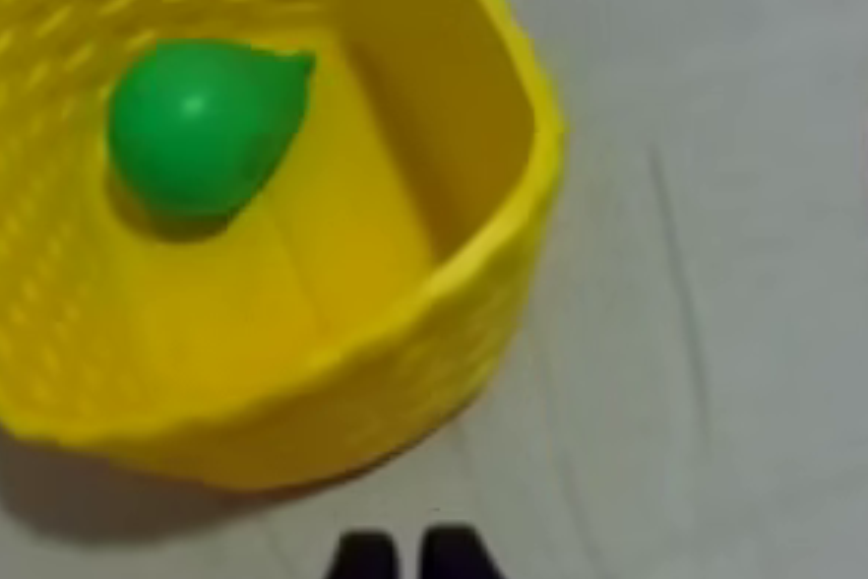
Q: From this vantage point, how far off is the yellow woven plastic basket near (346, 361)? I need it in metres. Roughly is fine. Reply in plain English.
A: Somewhere near 0.30 m.
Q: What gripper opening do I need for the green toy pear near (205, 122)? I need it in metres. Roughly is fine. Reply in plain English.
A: 0.07 m
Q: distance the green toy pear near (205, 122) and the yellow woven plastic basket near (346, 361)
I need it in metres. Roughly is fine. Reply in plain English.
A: My estimate is 0.16 m.
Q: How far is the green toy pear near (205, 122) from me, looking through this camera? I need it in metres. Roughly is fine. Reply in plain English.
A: Its depth is about 0.43 m.
